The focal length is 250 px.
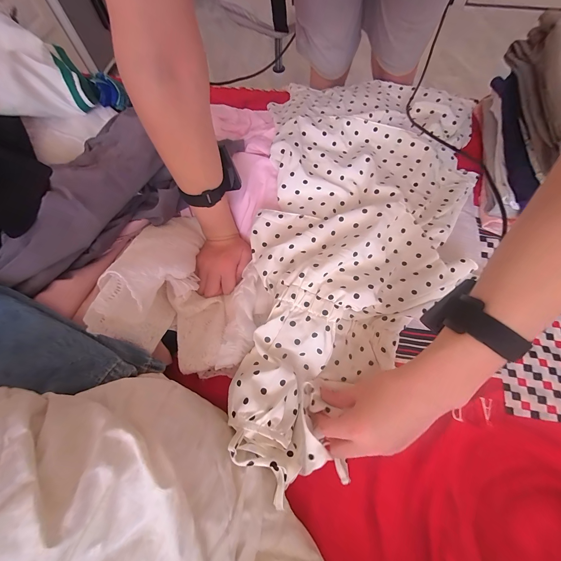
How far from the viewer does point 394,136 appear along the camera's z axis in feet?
1.573

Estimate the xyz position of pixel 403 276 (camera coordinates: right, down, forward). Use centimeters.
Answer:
(18.8, -0.6, 38.8)

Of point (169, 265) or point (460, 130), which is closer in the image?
point (169, 265)

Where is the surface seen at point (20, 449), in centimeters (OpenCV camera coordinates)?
(-18.0, 11.7, 17.6)

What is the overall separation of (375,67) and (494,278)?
2.155 ft

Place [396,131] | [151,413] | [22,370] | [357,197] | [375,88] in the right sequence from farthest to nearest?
[375,88]
[396,131]
[357,197]
[22,370]
[151,413]

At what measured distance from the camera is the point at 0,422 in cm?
17.9

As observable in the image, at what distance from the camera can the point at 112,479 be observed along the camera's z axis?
0.182 metres

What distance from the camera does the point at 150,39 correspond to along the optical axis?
0.210 meters

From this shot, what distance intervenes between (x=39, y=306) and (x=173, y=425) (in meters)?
0.234

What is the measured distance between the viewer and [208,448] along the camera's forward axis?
0.829ft

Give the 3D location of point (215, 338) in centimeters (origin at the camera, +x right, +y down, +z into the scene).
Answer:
(-9.2, 8.2, 35.7)

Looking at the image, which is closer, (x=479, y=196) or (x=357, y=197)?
(x=357, y=197)

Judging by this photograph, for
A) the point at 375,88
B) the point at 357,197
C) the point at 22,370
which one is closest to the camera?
the point at 22,370

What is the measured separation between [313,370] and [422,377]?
0.144 meters

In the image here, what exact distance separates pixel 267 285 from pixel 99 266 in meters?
0.247

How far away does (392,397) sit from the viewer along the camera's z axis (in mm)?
252

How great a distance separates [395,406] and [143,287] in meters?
0.299

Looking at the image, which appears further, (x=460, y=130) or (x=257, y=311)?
(x=460, y=130)

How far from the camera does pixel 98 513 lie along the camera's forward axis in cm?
17.5

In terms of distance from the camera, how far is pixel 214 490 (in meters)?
0.236

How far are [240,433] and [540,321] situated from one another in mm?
294

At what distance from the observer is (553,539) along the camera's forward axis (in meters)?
0.287
